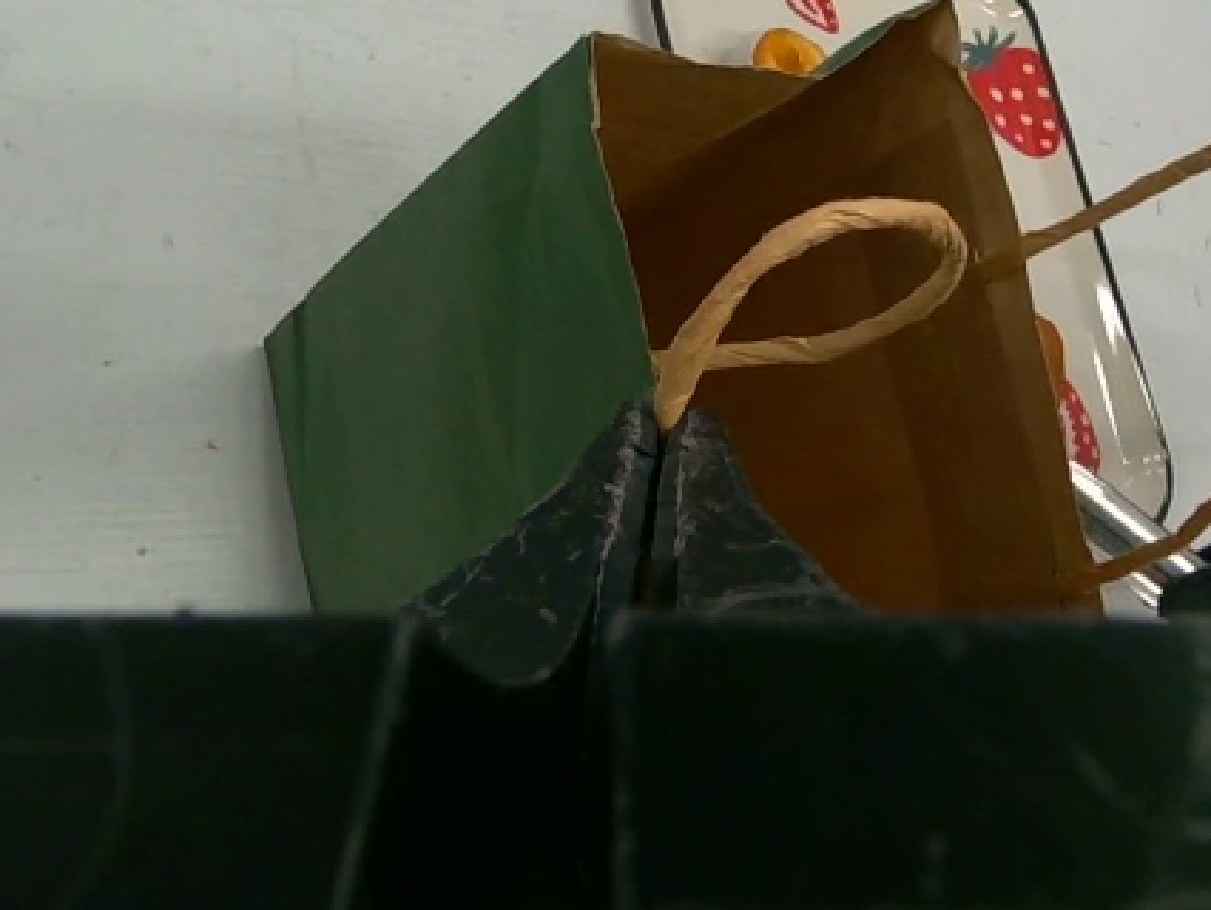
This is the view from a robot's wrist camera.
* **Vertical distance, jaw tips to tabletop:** 31 centimetres
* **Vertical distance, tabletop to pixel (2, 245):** 0 centimetres
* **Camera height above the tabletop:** 45 centimetres
